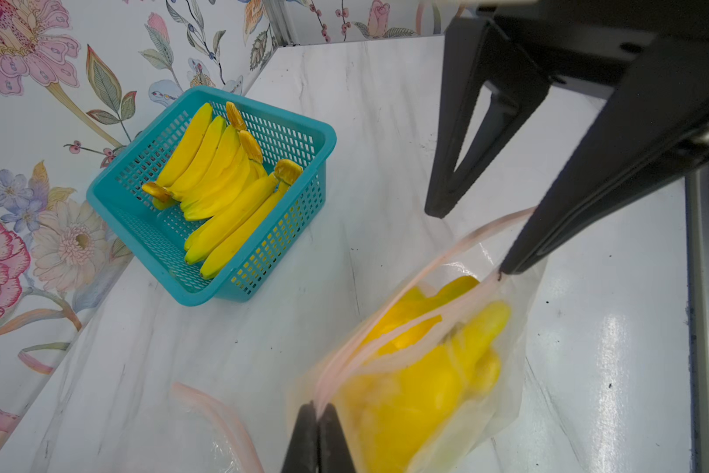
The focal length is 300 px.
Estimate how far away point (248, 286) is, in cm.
37.5
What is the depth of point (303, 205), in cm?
38.5
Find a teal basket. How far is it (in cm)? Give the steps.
Location: (330, 135)
Endpoints: (145, 266), (296, 113)
Apparent size = √((296 - 145)² + (266 - 113)²) = 215 px
True size ≈ 26.2 cm
Depth = focal length × true size / apparent size = 300 × 26.2 / 215 = 36.6 cm
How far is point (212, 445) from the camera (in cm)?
33.1
